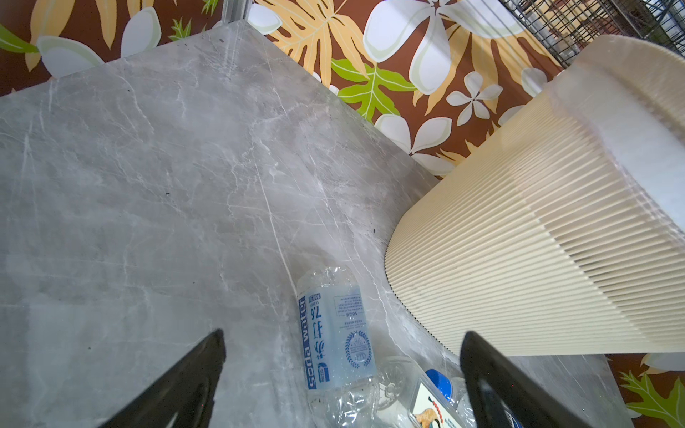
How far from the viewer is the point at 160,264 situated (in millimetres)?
217

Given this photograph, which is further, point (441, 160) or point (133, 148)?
point (441, 160)

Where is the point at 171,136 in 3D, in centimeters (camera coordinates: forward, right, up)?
(28.2, -19.9, 8.2)

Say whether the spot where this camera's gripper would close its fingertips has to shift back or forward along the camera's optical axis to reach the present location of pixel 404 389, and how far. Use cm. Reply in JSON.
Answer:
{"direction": "forward", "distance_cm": 12.0}

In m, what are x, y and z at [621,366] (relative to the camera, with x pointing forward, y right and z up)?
(0.633, 0.740, -0.382)

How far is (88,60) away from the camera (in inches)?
12.06

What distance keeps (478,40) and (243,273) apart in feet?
1.711

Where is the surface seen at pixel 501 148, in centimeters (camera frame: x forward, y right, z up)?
(25.6, 17.0, 6.3)

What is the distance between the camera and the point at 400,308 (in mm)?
335

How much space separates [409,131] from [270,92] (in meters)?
0.322

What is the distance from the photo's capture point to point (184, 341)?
0.200 meters

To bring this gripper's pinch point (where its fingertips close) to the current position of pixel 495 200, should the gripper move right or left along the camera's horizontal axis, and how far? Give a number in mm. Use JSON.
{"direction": "right", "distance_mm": 145}

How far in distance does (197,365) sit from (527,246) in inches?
9.60

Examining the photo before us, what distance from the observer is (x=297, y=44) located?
20.33 inches

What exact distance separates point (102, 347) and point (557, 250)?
13.96 inches

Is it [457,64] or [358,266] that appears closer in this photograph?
[358,266]

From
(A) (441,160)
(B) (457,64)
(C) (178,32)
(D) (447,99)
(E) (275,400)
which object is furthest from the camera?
(A) (441,160)

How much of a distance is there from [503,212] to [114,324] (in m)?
0.332

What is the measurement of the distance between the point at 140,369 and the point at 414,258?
0.281m

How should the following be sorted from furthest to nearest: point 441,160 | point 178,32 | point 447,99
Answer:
point 441,160 > point 447,99 > point 178,32

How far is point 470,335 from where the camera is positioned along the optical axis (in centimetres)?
9.1

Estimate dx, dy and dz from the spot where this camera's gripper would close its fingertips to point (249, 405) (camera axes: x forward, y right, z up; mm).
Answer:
(108, -76, -102)

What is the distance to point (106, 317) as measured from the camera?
184mm

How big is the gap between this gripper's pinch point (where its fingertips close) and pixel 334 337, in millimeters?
130

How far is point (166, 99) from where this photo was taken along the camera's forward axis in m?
0.303

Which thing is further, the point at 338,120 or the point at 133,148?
the point at 338,120

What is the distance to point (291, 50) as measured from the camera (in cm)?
52.8
